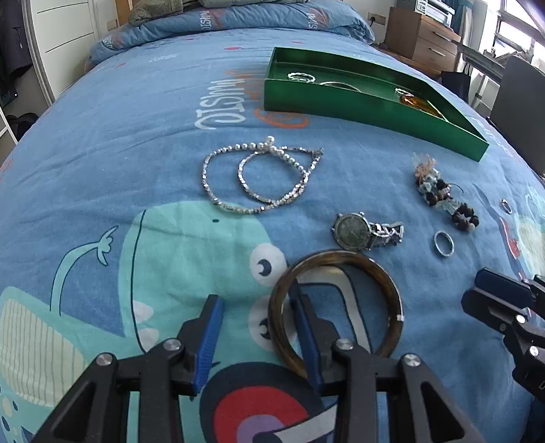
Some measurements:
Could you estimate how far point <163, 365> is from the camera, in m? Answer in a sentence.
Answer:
The depth of point <163, 365> is 0.059 metres.
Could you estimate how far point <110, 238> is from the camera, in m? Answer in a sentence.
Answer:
The depth of point <110, 238> is 0.131 metres.
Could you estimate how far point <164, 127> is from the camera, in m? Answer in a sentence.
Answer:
The depth of point <164, 127> is 0.203 metres.
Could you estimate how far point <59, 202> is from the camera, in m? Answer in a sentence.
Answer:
The depth of point <59, 202> is 0.149 metres.
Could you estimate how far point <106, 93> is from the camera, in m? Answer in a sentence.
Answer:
The depth of point <106, 93> is 0.319 metres.
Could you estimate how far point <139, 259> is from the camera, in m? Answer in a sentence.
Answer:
The depth of point <139, 259> is 0.125 metres.
